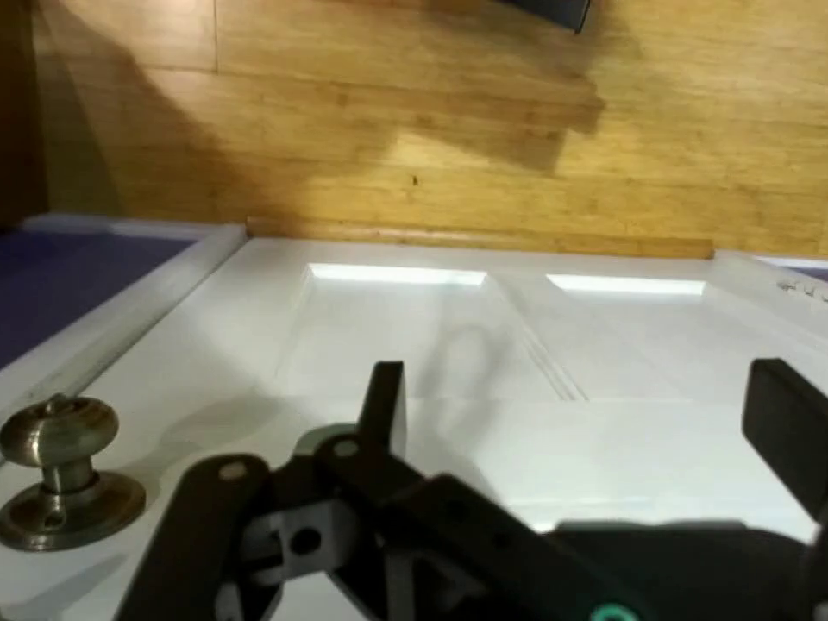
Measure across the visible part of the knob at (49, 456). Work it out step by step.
Physical size ≈ 7.5 cm
Opposite edges: (30, 405), (82, 545)
Apparent size = √((82 - 30)² + (545 - 405)²) = 149 px
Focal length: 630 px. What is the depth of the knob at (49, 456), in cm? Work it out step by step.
Distance = focal length × physical size / apparent size = 630 × 7.5 / 149 = 31.7 cm
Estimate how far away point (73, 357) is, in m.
0.502
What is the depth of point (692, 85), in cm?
123.8
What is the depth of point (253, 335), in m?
0.648
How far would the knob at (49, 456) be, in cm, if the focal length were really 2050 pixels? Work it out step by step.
Distance = focal length × physical size / apparent size = 2050 × 7.5 / 149 = 103.2 cm
